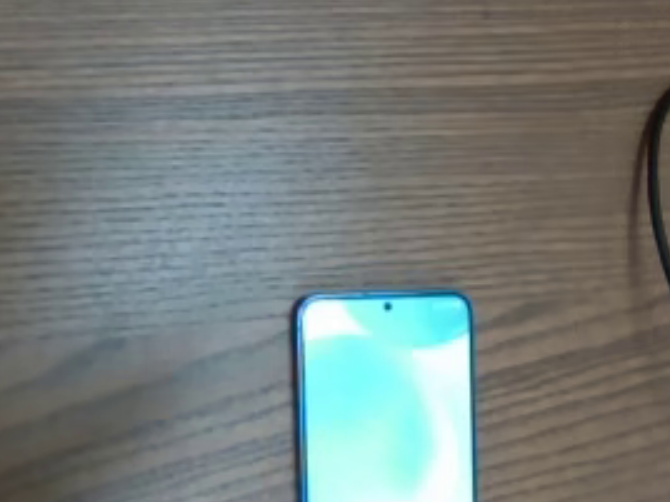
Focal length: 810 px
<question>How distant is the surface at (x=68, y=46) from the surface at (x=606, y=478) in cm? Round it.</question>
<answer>29 cm.</answer>
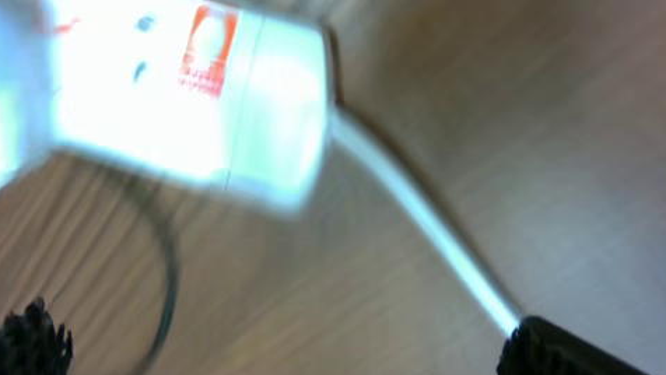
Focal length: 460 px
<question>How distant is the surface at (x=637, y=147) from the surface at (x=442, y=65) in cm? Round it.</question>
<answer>9 cm.</answer>
